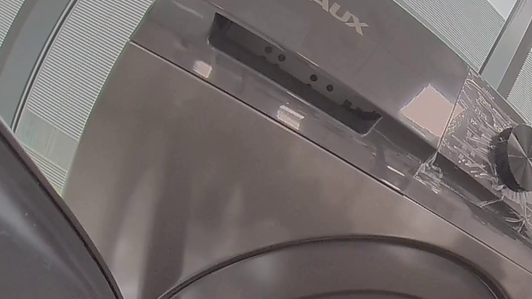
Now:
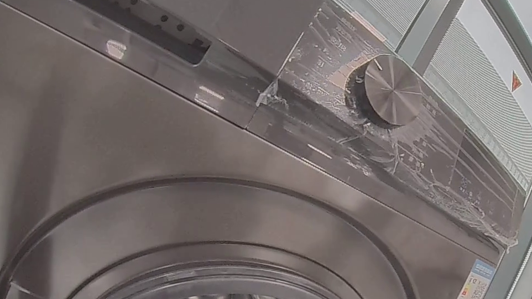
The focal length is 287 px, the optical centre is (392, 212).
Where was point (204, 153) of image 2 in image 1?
[367, 217]
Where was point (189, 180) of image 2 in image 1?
[349, 239]
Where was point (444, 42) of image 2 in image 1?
[521, 75]
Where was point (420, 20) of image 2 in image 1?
[496, 52]
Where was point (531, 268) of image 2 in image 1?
out of view
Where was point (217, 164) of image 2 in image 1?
[377, 226]
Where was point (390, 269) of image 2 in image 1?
out of view
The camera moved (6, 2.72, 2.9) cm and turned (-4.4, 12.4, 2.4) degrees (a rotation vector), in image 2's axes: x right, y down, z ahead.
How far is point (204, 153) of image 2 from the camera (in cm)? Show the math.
Match in image 1: (367, 217)
Lens distortion: too large to triangulate
Depth by eye ≈ 16.2 cm
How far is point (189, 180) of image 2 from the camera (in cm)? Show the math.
Match in image 1: (349, 239)
Lens distortion: too large to triangulate
Depth by eye ≈ 16.4 cm
